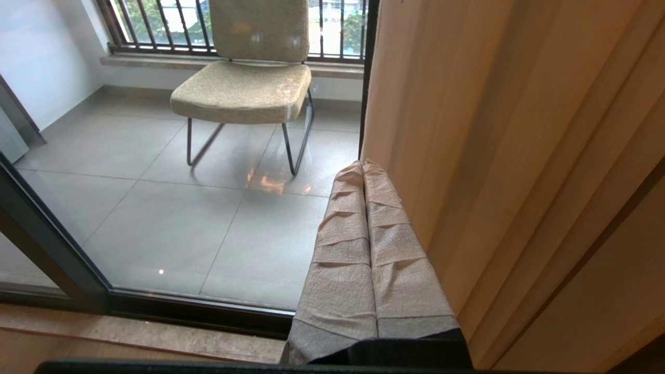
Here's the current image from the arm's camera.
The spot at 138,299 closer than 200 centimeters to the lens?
Yes
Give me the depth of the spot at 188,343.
The scene depth at the spot at 188,343 is 116.0 centimeters.
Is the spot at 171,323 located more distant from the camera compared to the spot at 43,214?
Yes
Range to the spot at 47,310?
Seen from the camera, the spot at 47,310 lies at a depth of 122.0 centimeters.
